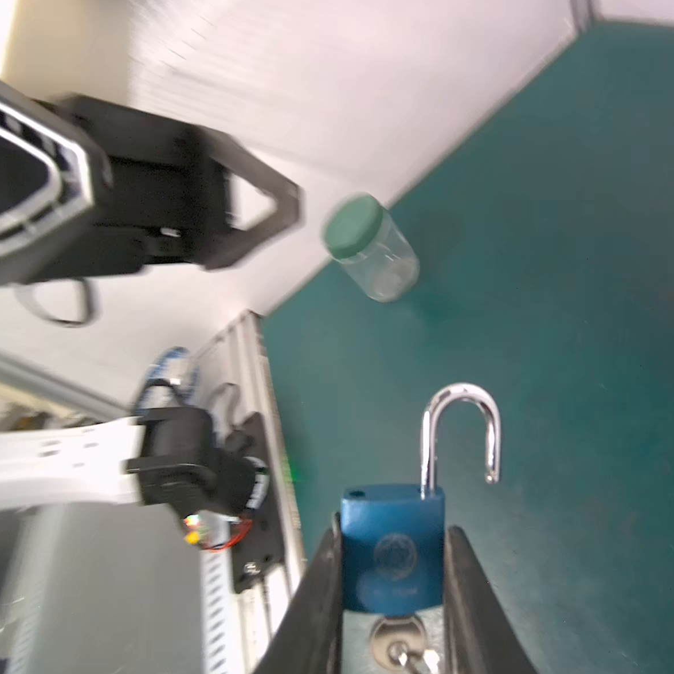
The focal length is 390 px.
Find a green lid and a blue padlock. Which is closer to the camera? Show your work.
Green lid: pixel (353, 226), depth ≈ 45.3 cm
Blue padlock: pixel (391, 517), depth ≈ 8.9 cm
Comparison: 8.9 < 45.3
Answer: blue padlock
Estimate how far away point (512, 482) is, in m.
0.331
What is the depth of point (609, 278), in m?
0.379
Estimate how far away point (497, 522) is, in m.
0.321
